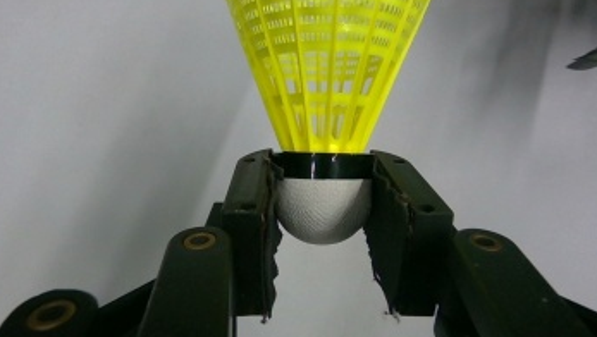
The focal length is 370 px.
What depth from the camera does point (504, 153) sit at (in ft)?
0.883

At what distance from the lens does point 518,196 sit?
0.865 feet

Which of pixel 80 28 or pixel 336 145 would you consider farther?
pixel 80 28

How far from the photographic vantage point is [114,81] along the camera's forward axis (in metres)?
0.241

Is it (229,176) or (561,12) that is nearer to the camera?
(229,176)

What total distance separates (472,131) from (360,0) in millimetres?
227

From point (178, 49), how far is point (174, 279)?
226 millimetres

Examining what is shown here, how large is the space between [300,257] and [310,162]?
158mm

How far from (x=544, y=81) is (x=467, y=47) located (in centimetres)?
6.4

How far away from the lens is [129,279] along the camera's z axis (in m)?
0.216

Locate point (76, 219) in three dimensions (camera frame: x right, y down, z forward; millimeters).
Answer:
(-134, 31, 219)

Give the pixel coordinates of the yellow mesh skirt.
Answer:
(331,52)

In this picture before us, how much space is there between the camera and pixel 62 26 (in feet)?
0.800

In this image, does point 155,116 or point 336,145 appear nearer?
point 336,145

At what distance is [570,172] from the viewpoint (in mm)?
273

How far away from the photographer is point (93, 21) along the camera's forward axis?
0.248 m

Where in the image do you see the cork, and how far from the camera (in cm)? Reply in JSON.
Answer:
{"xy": [326, 210], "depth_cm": 8.9}

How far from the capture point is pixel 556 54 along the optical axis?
292 millimetres

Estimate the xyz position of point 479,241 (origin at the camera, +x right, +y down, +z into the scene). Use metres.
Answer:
(0.034, 0.014, 0.072)
